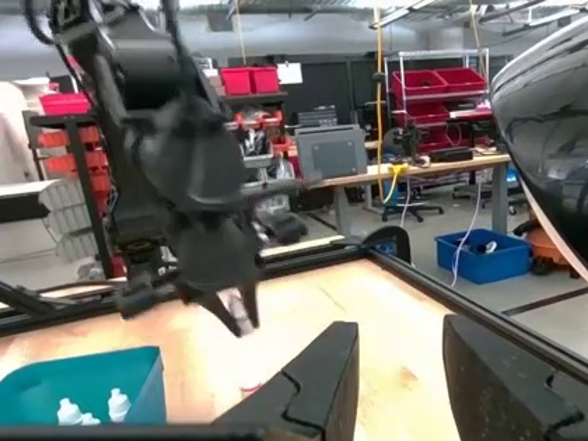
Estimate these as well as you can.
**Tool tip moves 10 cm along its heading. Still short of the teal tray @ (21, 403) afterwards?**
yes

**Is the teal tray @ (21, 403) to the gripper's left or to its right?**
left

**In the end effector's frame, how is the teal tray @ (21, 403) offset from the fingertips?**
28.3 cm left, 18.6 cm down, 20.1 cm forward

